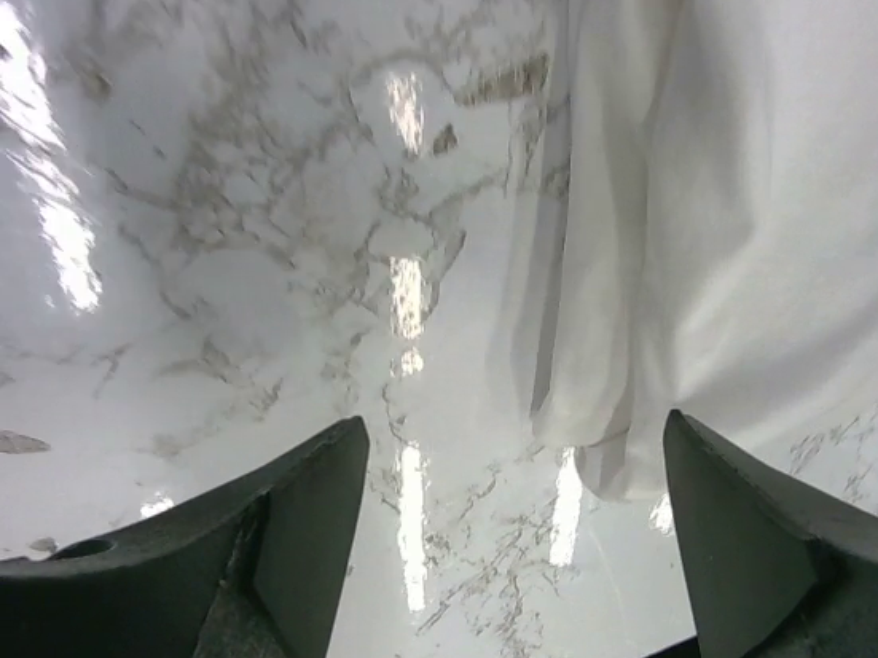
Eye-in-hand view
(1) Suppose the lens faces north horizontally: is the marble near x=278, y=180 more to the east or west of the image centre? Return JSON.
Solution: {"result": "west"}
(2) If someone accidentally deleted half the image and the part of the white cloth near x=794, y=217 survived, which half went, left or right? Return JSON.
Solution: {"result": "left"}
